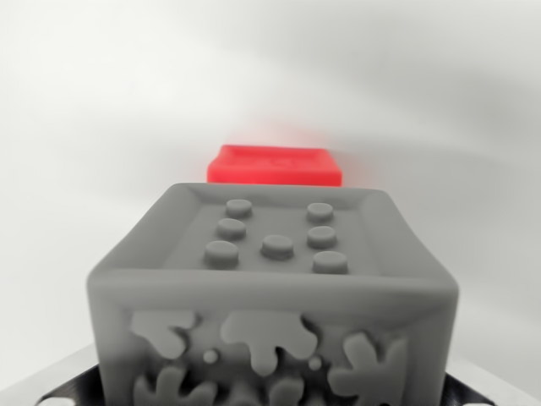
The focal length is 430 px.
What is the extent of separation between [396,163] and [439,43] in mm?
60

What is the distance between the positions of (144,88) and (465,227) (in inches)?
7.12

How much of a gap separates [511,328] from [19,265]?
0.279 meters

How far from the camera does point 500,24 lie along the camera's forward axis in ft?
0.661

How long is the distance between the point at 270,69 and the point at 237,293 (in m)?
0.160

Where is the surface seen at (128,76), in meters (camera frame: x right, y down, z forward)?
(-0.072, -0.062, 0.210)

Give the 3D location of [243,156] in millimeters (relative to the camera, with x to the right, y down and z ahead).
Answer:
(-16, -22, 198)

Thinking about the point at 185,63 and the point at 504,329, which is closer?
the point at 185,63

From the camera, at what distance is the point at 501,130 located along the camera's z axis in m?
0.215

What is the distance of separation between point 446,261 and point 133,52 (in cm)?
19.5

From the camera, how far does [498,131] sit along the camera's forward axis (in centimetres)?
21.6

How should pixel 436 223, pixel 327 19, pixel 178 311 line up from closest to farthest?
pixel 178 311, pixel 327 19, pixel 436 223

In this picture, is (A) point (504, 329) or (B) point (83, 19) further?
(A) point (504, 329)

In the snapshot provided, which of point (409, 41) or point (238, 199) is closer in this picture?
point (238, 199)

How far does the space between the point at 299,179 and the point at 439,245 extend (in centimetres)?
10.5

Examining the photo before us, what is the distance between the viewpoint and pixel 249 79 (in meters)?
0.210

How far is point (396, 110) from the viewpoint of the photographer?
213mm

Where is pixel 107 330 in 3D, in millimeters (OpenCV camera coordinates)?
(-29, 21, 73)

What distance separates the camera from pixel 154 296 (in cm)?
7.0

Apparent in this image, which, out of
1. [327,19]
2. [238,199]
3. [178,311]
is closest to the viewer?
[178,311]

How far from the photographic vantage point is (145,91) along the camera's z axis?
212 mm

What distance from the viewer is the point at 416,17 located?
20.1 centimetres

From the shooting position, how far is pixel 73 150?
0.220 metres
